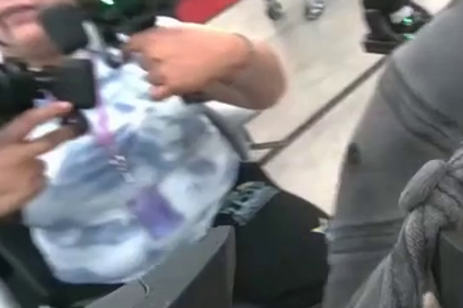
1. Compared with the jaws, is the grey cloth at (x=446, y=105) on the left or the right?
Looks like right.
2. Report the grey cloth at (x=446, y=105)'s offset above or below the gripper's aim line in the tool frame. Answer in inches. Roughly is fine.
Go 1 in up.
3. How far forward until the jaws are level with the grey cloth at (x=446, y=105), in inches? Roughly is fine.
1 in along the approach axis.
